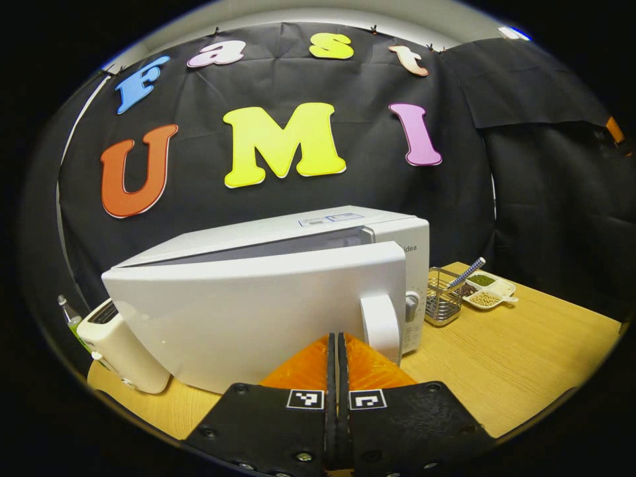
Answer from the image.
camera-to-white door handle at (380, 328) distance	12.0 centimetres
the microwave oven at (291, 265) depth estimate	13.6 centimetres
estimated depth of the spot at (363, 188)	59.9 centimetres
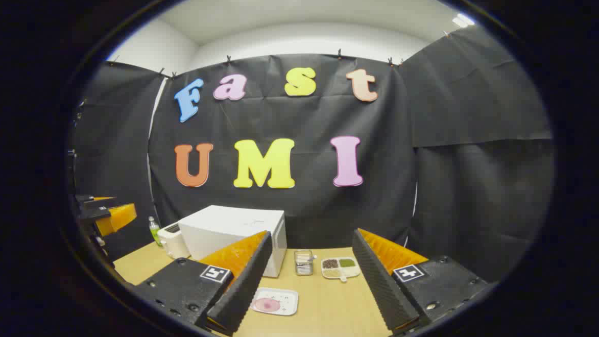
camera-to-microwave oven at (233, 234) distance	48.6 centimetres
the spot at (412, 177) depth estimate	81.4 centimetres
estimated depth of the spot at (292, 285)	46.3 centimetres
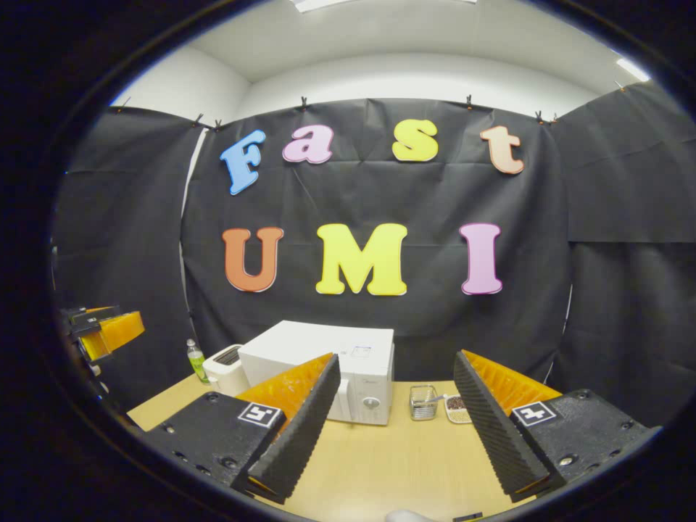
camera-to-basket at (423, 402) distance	52.6 centimetres
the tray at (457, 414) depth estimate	47.2 centimetres
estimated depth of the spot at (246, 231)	91.3 centimetres
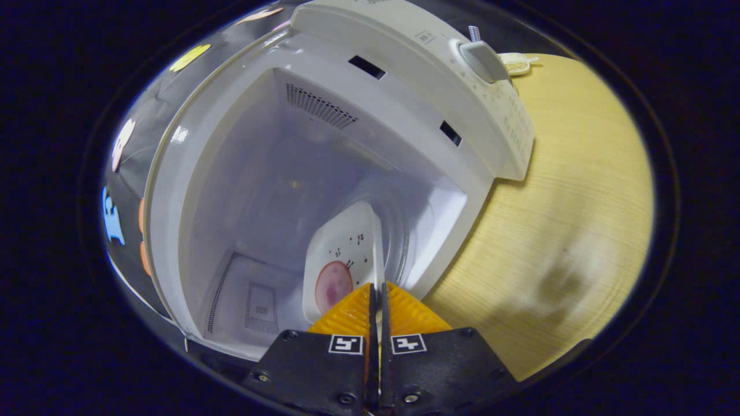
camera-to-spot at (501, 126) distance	9.6 centimetres
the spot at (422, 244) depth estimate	16.0 centimetres
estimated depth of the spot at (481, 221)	16.4 centimetres
